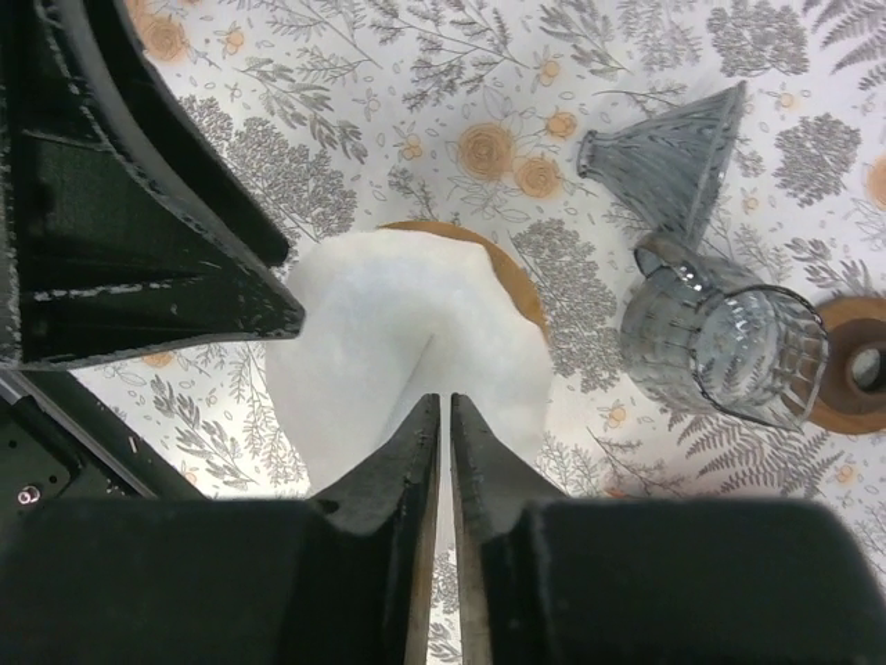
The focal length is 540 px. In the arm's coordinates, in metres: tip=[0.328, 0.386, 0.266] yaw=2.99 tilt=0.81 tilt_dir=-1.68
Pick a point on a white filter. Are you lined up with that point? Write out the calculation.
White filter: at (410, 319)
Going straight down, the gripper lands at: (447, 387)
Offset right in the picture ~ -0.013 m
Offset up in the picture ~ 0.023 m
Picture right, in the arm's axes = (cos(yaw), sin(yaw)) = (cos(2.99), sin(2.99)) = (-0.989, 0.151)
Picture up, in the arm's axes = (-sin(yaw), cos(yaw)) = (-0.151, -0.989)
Move = offset right * picture right + offset up * picture up = -0.013 * (-0.989, 0.151) + 0.023 * (-0.151, -0.989) = (0.009, -0.025) m
New position = tip + move = (0.328, 0.386) + (0.009, -0.025) = (0.337, 0.361) m
Length of the move = sqrt(0.009**2 + (-0.025)**2) = 0.027 m
Lined up (within 0.02 m)? 0.027 >= 0.02, so no
